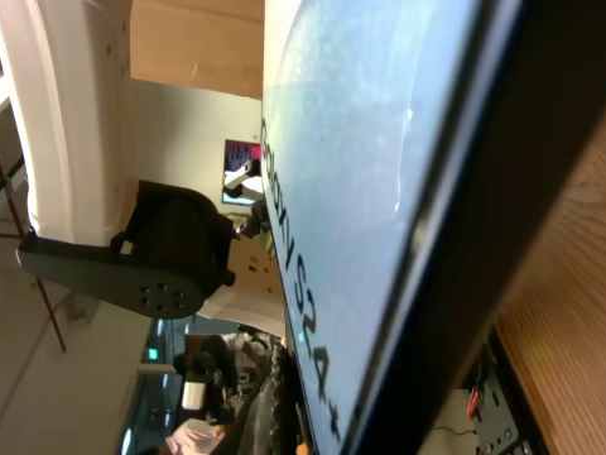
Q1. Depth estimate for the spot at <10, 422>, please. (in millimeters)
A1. 4093

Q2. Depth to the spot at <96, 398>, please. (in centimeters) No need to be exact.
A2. 452

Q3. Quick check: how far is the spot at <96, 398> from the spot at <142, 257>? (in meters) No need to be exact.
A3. 5.09

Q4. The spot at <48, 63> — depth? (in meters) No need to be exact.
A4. 0.20

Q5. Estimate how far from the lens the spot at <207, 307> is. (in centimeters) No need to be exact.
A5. 34

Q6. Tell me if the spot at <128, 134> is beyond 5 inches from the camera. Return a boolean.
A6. true

